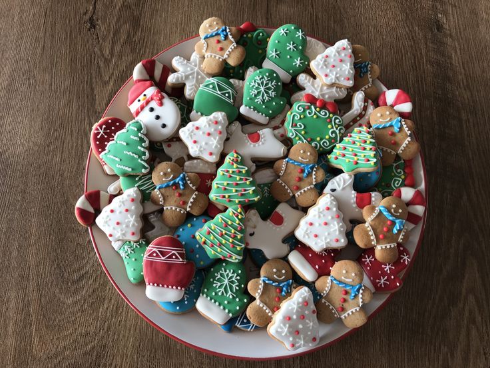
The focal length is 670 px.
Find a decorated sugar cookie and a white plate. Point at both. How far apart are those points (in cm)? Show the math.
Decorated sugar cookie: pixel (296, 321), depth ≈ 64.0 cm
White plate: pixel (194, 321), depth ≈ 67.4 cm
Difference in the image plane ≈ 10.1 cm
Depth difference = 67.4 − 64.0 = 3.4 cm
Total distance = √(difference in the image plane² + depth difference²) = √(10.1² + 3.4²) = 10.7 cm
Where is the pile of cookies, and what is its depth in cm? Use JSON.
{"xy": [259, 183], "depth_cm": 69.6}
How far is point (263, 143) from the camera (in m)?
0.690
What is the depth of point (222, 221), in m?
0.653
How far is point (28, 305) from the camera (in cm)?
77.2
